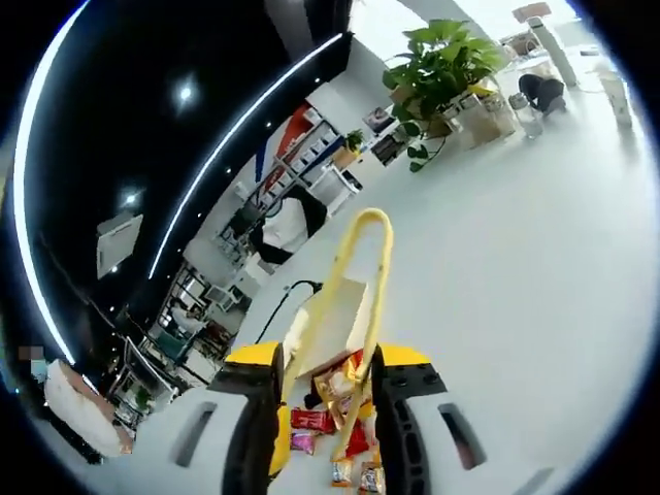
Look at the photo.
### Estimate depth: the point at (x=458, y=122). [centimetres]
39.6

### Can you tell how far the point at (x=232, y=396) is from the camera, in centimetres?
5.5

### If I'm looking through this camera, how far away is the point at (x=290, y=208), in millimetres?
1179

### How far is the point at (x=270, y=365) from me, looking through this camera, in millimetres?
79

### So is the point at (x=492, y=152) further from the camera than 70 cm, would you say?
no

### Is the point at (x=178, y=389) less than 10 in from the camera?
no

